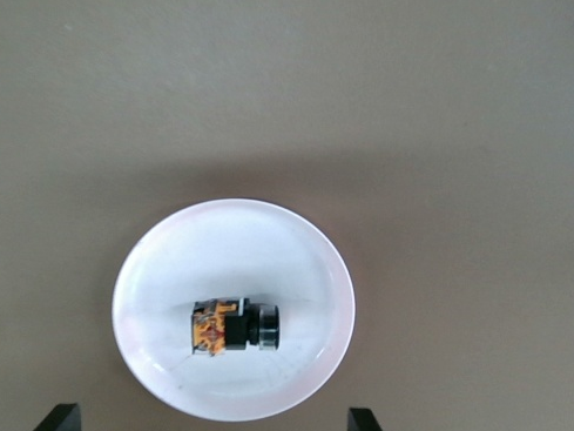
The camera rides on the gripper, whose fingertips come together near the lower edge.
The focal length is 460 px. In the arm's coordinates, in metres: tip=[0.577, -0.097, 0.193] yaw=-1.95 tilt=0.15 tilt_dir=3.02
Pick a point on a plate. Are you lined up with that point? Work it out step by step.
Plate: pixel (223, 246)
Where the gripper would land: (222, 266)
Offset right in the picture ≈ 0.002 m
Offset up in the picture ≈ 0.016 m
Picture right, in the arm's axes = (cos(yaw), sin(yaw)) = (cos(-1.95), sin(-1.95)) = (-0.370, -0.929)
Picture up, in the arm's axes = (-sin(yaw), cos(yaw)) = (0.929, -0.370)
Move = offset right * picture right + offset up * picture up = 0.002 * (-0.370, -0.929) + 0.016 * (0.929, -0.370) = (0.014, -0.008) m
Goal = tip + move = (0.577, -0.097) + (0.014, -0.008) = (0.591, -0.105) m
Length of the move = sqrt(0.014^2 + (-0.008)^2) = 0.016 m
Lined up (within 0.02 m)? 0.016 < 0.02, so yes
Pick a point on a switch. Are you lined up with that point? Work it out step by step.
Switch: pixel (230, 327)
Where the gripper would land: (222, 266)
Offset right in the picture ≈ 0.006 m
Offset up in the picture ≈ -0.040 m
Picture right, in the arm's axes = (cos(yaw), sin(yaw)) = (cos(-1.95), sin(-1.95)) = (-0.370, -0.929)
Picture up, in the arm's axes = (-sin(yaw), cos(yaw)) = (0.929, -0.370)
Move = offset right * picture right + offset up * picture up = 0.006 * (-0.370, -0.929) + (-0.040) * (0.929, -0.370) = (-0.039, 0.009) m
Goal = tip + move = (0.577, -0.097) + (-0.039, 0.009) = (0.538, -0.088) m
Length of the move = sqrt((-0.039)^2 + 0.009^2) = 0.040 m
Lined up (within 0.02 m)? 0.040 >= 0.02, so no
